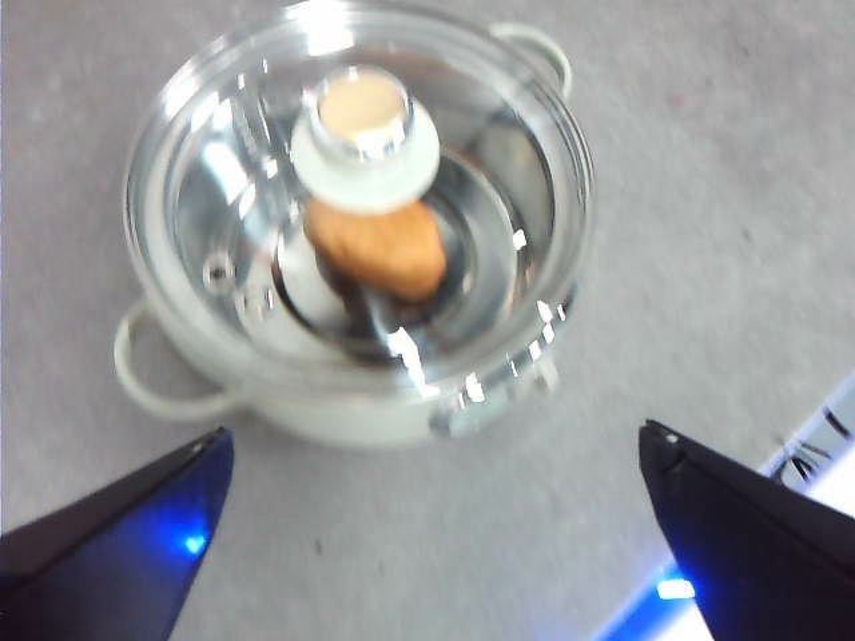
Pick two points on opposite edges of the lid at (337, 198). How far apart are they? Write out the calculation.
Real size ≈ 24.0 cm
Edges: (127, 189), (586, 209)
Apparent size = √((586 − 127)² + (209 − 189)²) = 459 px
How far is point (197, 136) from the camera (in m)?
0.338
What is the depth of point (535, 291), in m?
0.322
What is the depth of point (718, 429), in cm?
43.0
